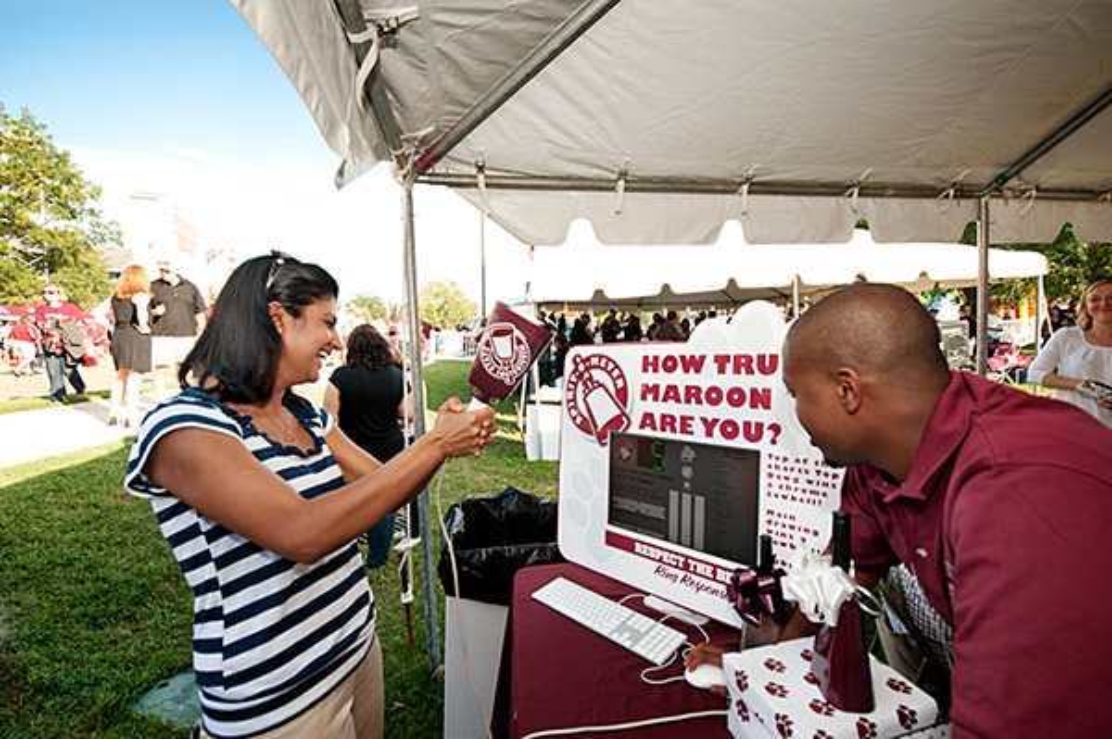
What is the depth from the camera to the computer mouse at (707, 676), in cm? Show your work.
Edges: (684, 679), (724, 672)
Physical size across the line of sight ≈ 8.9 cm
Size in pixels = √((724 - 684)² + (679 - 672)²) = 41 px
Focal length ≈ 510 px
Depth = focal length × physical size / size in pixels = 510 × 8.9 / 41 = 110.7 cm
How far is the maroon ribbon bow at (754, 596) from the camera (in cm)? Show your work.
Edges: (729, 601), (787, 601)
Physical size across the line of sight ≈ 12.7 cm
Size in pixels = 787 - 729 = 58 px
Depth = focal length × physical size / size in pixels = 510 × 12.7 / 58 = 111.7 cm
